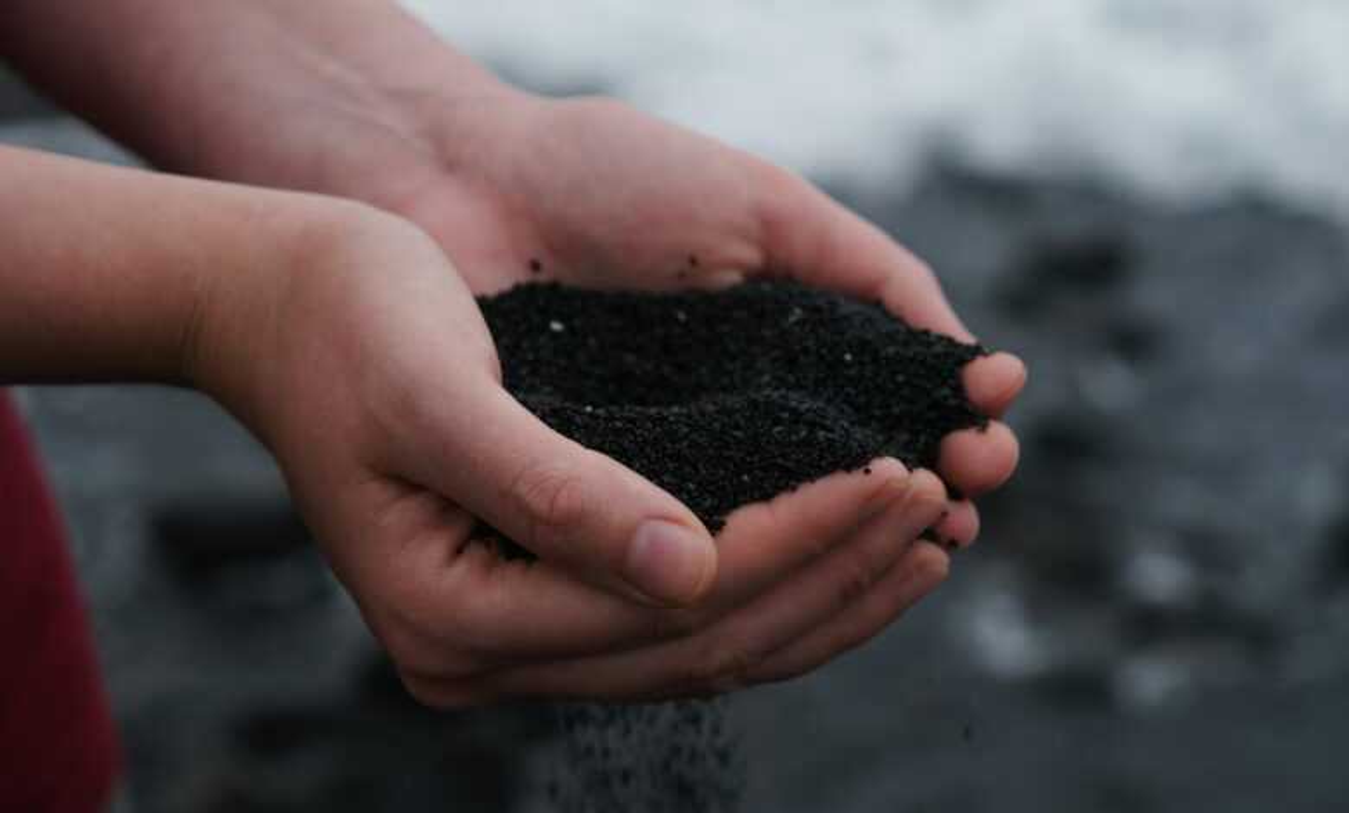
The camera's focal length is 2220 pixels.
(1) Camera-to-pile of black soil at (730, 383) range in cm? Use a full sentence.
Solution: The pile of black soil at (730, 383) appears at a camera distance of 48.7 cm.
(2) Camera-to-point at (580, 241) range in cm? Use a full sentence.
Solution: The point at (580, 241) appears at a camera distance of 52.5 cm.
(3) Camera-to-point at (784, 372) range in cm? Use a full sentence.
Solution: The point at (784, 372) appears at a camera distance of 48.5 cm.
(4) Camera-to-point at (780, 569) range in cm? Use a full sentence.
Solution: The point at (780, 569) appears at a camera distance of 42.1 cm.
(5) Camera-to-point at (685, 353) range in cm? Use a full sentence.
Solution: The point at (685, 353) appears at a camera distance of 50.1 cm.
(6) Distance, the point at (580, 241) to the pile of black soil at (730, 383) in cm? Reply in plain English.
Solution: Straight-line distance, the point at (580, 241) to the pile of black soil at (730, 383): 6.2 cm.
